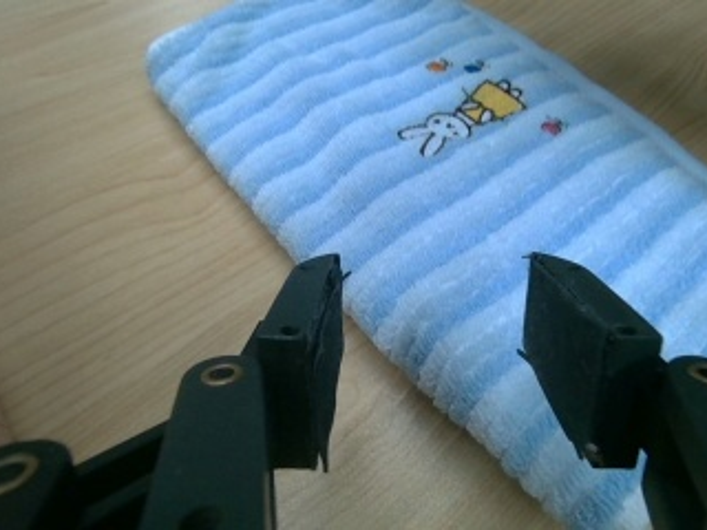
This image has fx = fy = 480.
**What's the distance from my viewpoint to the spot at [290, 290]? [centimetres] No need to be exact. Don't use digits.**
Nine centimetres.

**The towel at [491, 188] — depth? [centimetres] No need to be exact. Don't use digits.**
Seventeen centimetres.

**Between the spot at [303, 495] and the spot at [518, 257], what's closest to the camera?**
The spot at [303, 495].

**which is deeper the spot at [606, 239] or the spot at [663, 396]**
The spot at [606, 239].

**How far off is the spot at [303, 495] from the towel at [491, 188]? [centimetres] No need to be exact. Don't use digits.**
Twelve centimetres.

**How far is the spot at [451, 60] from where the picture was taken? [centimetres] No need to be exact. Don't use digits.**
Twenty-one centimetres.

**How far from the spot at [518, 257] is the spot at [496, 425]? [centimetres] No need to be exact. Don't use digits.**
Six centimetres.

